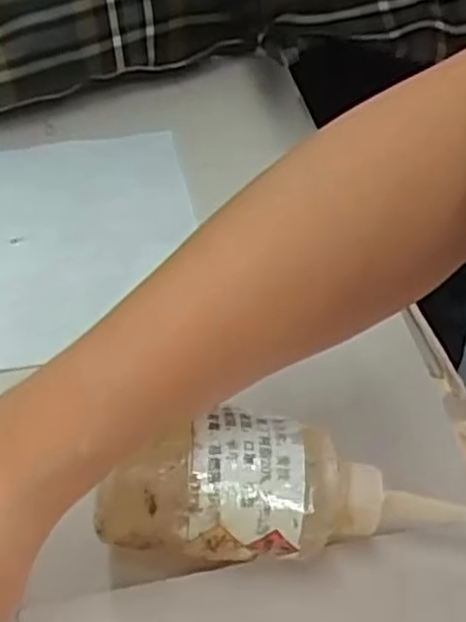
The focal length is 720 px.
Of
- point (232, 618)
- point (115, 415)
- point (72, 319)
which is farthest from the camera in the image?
point (72, 319)

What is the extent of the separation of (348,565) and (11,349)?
0.702 ft

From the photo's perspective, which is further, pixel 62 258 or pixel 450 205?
pixel 62 258

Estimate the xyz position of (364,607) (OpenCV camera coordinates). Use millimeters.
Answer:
(56, 125, 290)

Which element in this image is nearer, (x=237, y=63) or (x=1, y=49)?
(x=1, y=49)

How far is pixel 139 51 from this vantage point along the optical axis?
1.805 feet

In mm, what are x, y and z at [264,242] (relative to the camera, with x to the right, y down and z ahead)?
(11, -23, 257)

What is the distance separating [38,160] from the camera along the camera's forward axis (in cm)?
50.7

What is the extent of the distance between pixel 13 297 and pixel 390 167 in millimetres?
243

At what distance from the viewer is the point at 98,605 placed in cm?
28.4

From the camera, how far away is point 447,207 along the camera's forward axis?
26.0cm

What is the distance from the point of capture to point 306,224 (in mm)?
259

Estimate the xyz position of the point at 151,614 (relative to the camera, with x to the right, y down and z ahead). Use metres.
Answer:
(-0.034, 0.126, 0.283)

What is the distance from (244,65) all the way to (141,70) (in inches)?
3.36

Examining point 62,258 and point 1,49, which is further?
point 1,49

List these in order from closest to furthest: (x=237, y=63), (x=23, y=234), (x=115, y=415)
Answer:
(x=115, y=415) → (x=23, y=234) → (x=237, y=63)

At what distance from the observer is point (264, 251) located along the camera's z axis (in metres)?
0.255

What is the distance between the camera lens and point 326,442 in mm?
289

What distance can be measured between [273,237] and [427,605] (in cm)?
16.7

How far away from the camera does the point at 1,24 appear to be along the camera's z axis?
0.501 meters

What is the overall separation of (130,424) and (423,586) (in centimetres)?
15.6

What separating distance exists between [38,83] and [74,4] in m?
0.057

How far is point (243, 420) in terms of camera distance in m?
0.290
